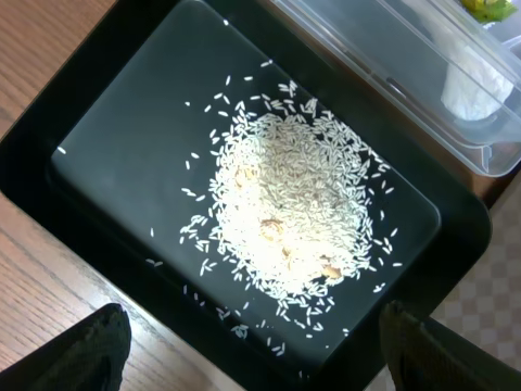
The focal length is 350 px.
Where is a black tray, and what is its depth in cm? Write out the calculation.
Pixel: (109, 113)
Endpoints: (149, 309), (341, 74)
Size in the image = √((341 − 149)² + (309 − 74)²) = 303 px
Physical size ≈ 19.3 cm
Depth = focal length × physical size ÷ size in the image = 350 × 19.3 ÷ 303 = 22.3 cm
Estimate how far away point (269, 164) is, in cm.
24.8
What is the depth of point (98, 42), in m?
0.211
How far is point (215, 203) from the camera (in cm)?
25.0
